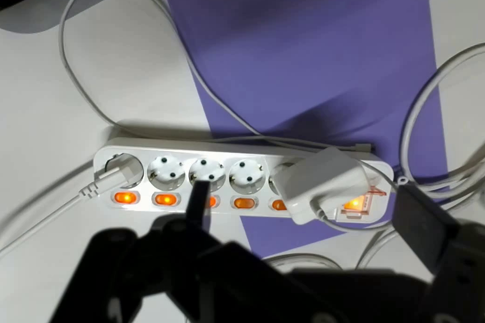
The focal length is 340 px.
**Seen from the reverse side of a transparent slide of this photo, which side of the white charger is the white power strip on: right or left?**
right

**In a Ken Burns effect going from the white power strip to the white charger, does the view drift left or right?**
right

